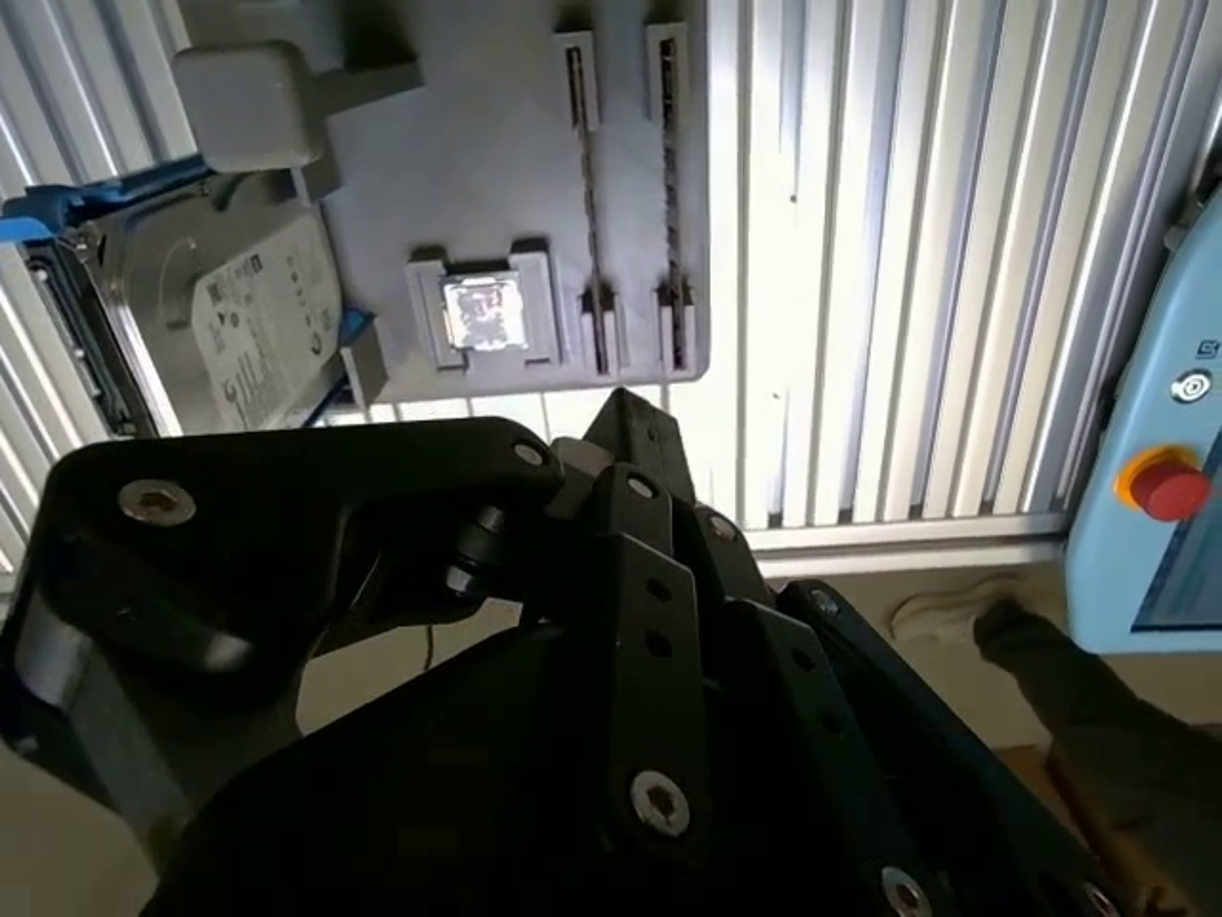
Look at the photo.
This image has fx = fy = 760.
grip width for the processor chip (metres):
0.04
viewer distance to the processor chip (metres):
0.35
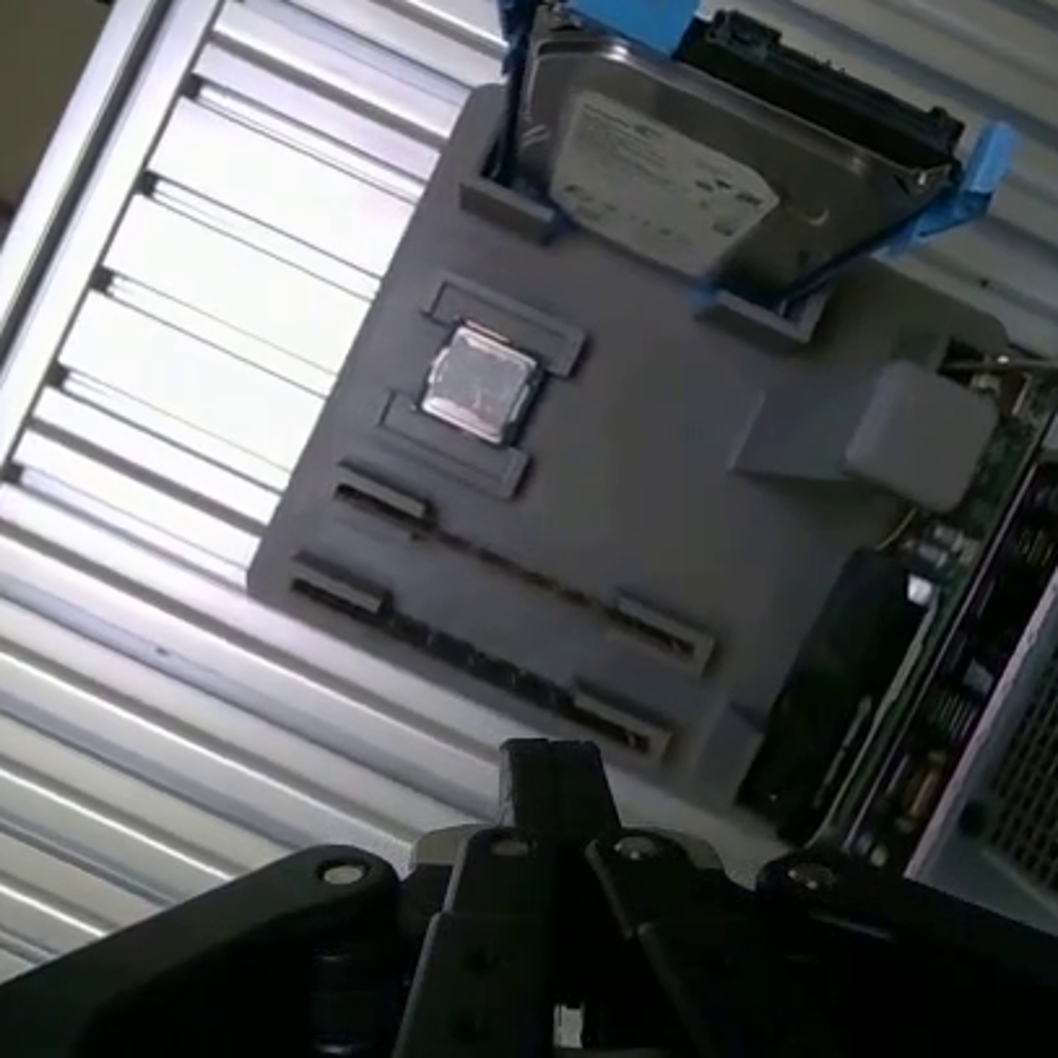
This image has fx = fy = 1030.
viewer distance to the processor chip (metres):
0.36
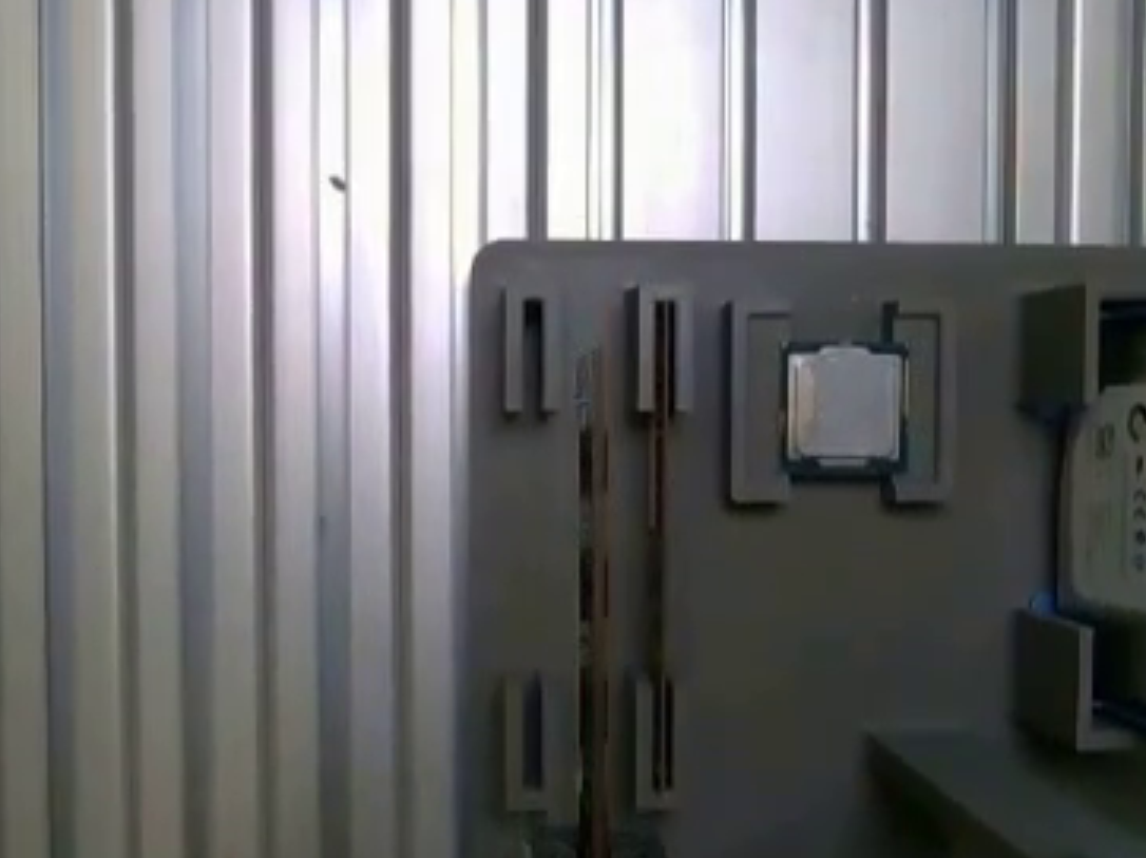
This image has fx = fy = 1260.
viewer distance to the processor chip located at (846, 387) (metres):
0.35
